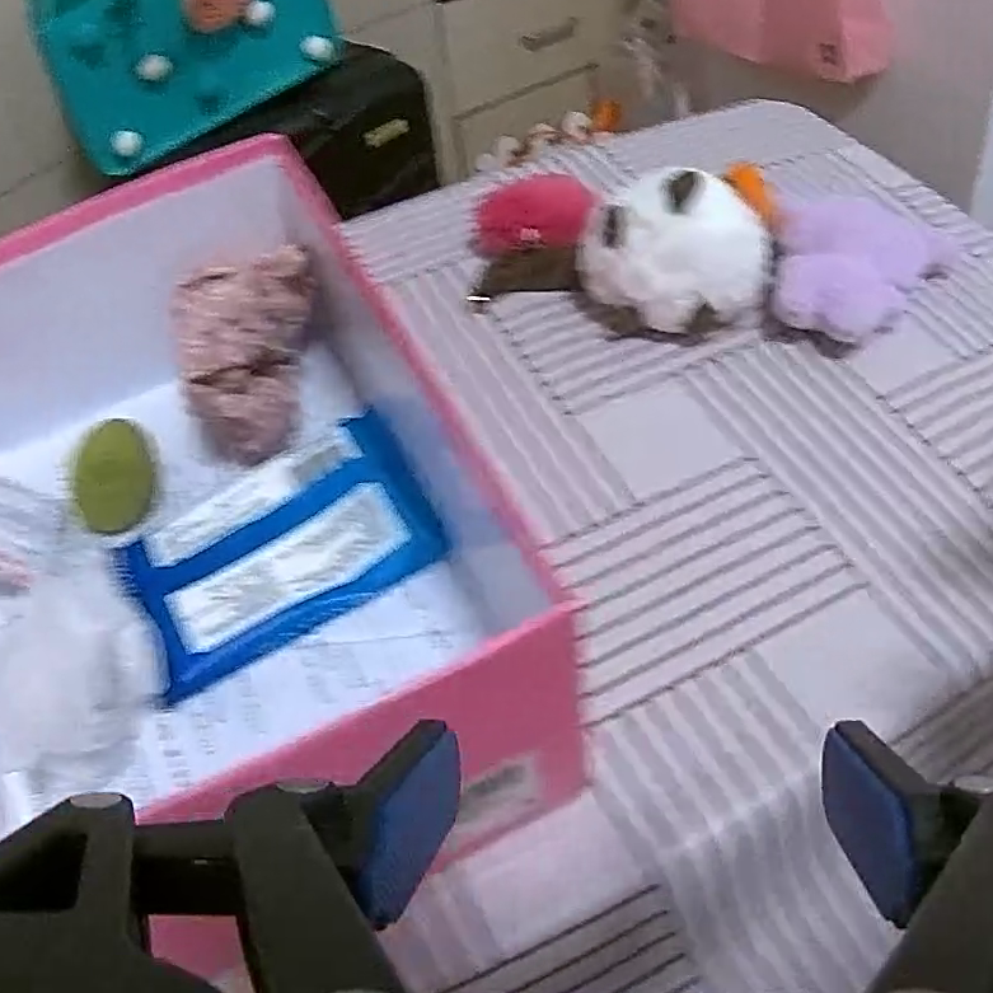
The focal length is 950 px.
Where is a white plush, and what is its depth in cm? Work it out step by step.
Location: (674, 247)
Endpoints: (579, 250), (772, 250)
Span in pixels = 772 - 579 = 193 px
Actual span ≈ 8.8 cm
Distance = focal length * actual span / span in pixels = 950 * 8.8 / 193 = 43.3 cm
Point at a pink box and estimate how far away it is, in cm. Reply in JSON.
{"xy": [32, 340], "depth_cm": 36.3}
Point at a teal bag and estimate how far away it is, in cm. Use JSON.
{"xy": [179, 29], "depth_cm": 75.5}
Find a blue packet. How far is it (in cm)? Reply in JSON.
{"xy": [321, 529], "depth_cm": 34.5}
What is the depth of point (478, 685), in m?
0.211
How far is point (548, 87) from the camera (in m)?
1.335
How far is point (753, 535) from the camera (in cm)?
36.7
